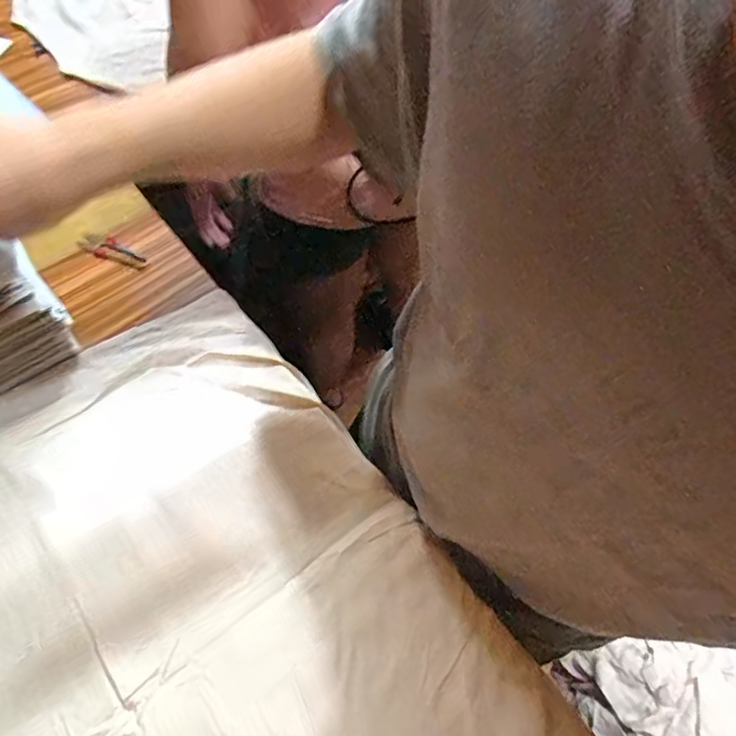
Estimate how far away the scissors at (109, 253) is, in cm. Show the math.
Edges: (77, 243), (148, 263)
True size across the view ~ 9.3 cm
Size in the image = sqrt((148 - 77)**2 + (263 - 243)**2) = 74 px
Focal length ~ 550 px
Distance from the camera = focal length * true size / size in the image = 550 * 9.3 / 74 = 69.1 cm
